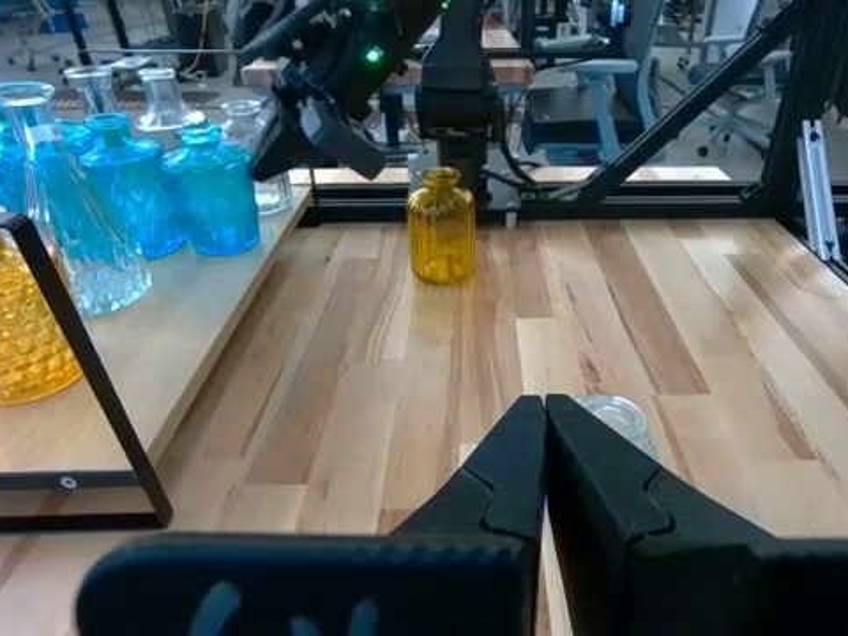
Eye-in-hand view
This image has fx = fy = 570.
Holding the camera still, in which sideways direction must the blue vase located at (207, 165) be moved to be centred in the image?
right
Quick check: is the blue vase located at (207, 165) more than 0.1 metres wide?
Nope.
